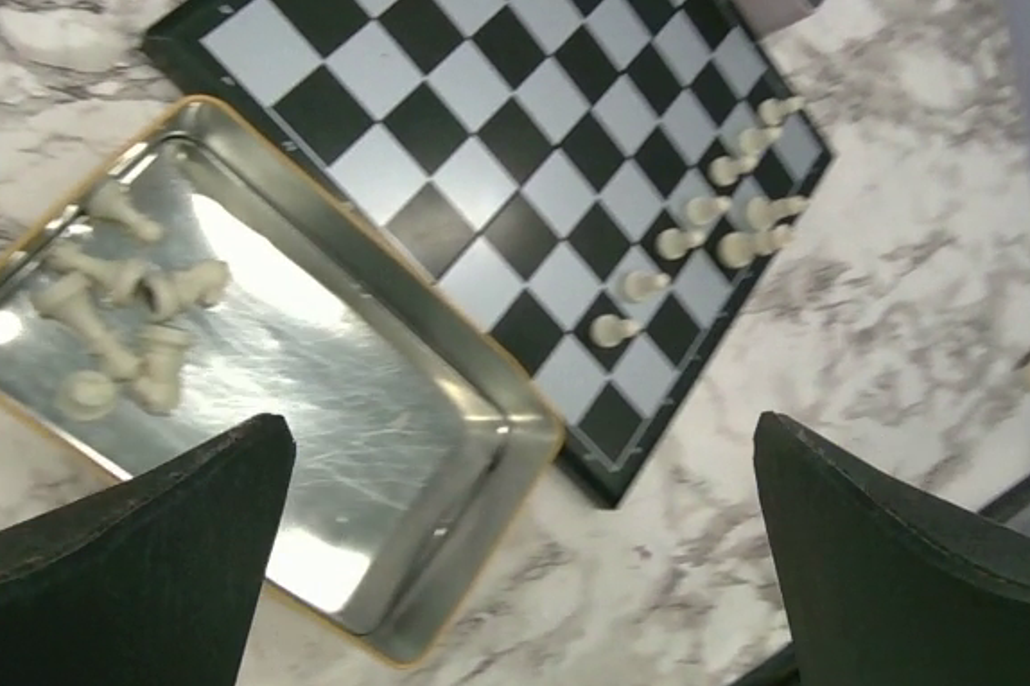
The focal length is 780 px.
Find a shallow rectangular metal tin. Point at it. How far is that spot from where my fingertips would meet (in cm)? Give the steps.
Where the fingertips would meet: pixel (520, 431), depth ≈ 14.9 cm
Shallow rectangular metal tin: pixel (336, 345), depth ≈ 32.1 cm
Ahead = object depth - fingertip depth = 32.1 - 14.9 = 17.2 cm
Right of the fingertips ≈ -8.5 cm
Down from the fingertips ≈ -1.3 cm
Total distance = √(ahead² + right² + down²) = √(17.2² + (-8.5)² + (-1.3)²) = 19.2 cm
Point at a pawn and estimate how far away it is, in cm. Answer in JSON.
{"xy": [611, 331], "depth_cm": 37.9}
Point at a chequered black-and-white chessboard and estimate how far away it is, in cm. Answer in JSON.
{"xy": [485, 45], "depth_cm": 35.7}
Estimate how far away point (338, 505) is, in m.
0.32
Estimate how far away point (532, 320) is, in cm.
35.9
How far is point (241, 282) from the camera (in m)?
0.30
